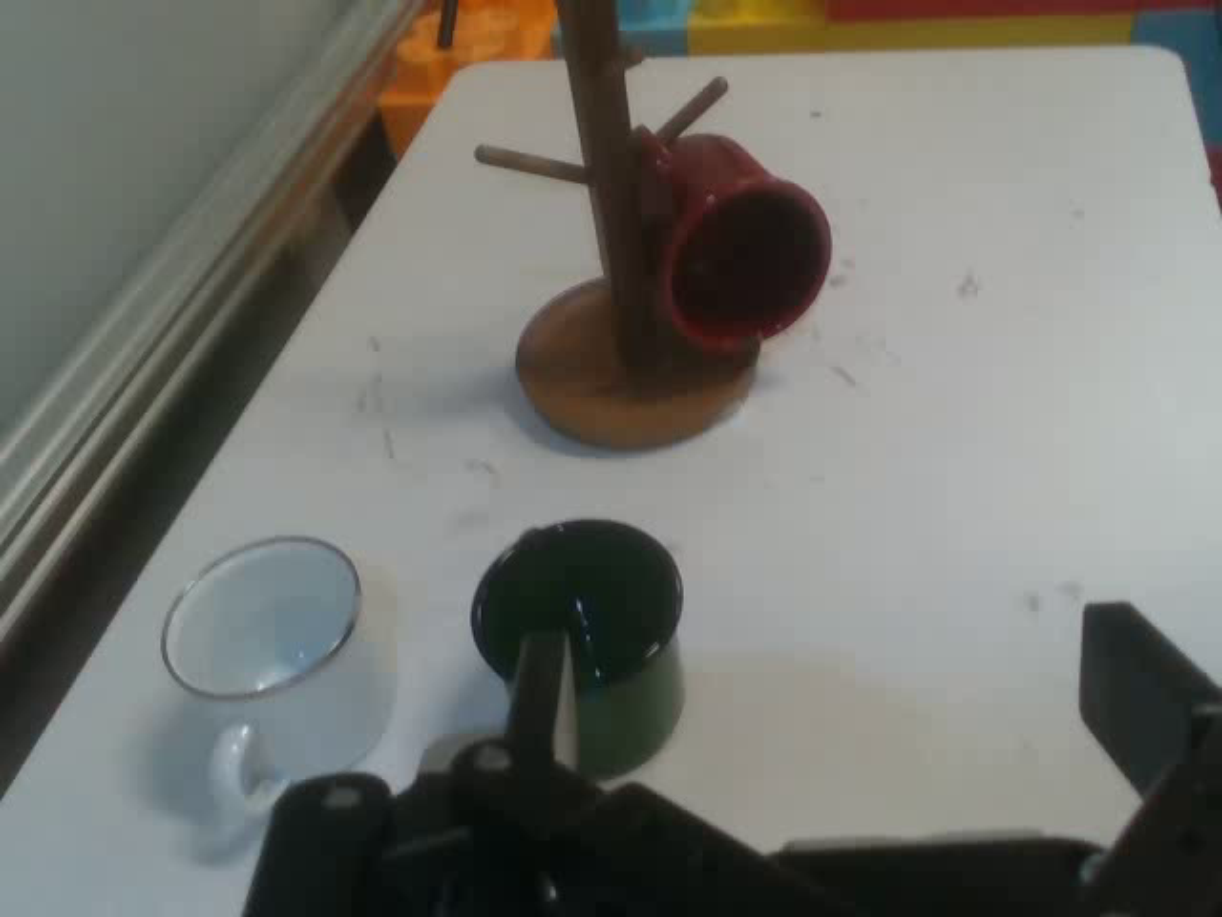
- Can you estimate how wide the red mug actually is?
[A] 6.1 cm
[B] 3.8 cm
[C] 9.9 cm
[D] 16.0 cm
- C
